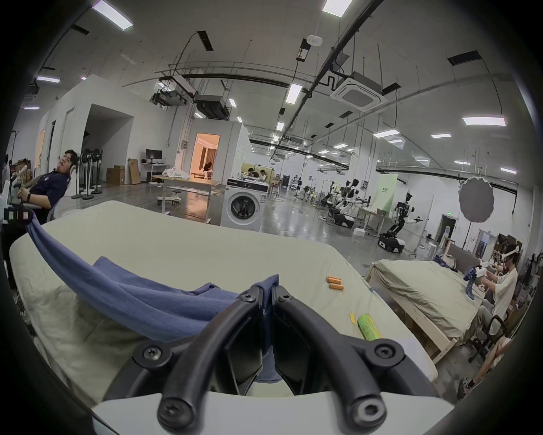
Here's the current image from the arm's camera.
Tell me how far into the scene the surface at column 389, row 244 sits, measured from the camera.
318.1 centimeters
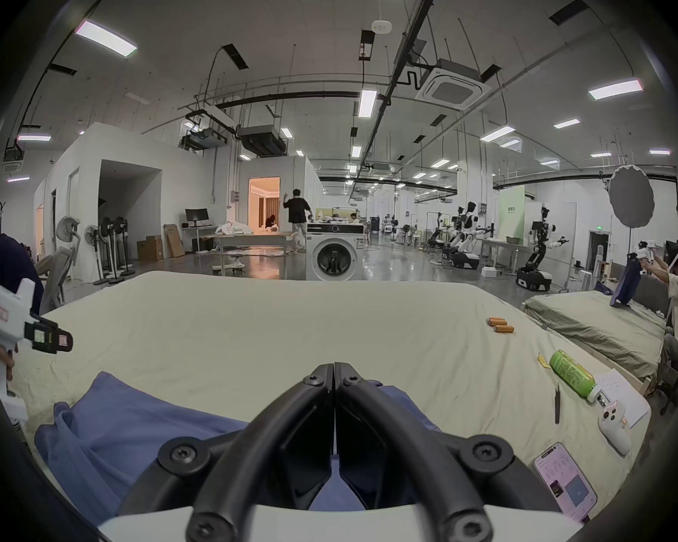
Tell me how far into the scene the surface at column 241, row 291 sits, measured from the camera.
86.6 centimeters
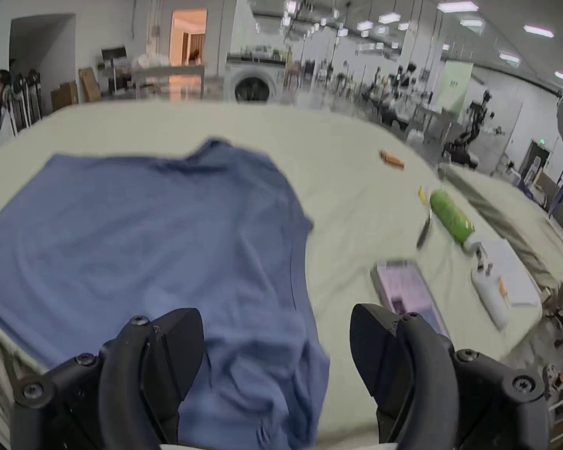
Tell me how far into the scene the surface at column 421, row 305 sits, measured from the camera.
24.7 centimeters
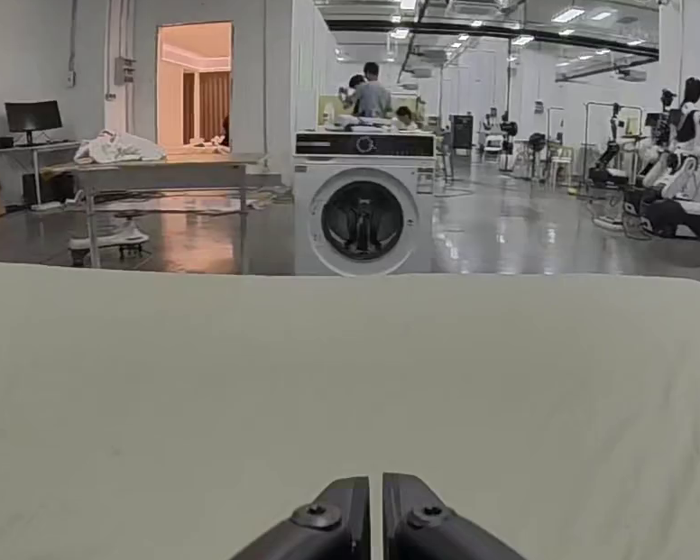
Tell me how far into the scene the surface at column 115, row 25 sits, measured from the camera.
595.6 centimeters
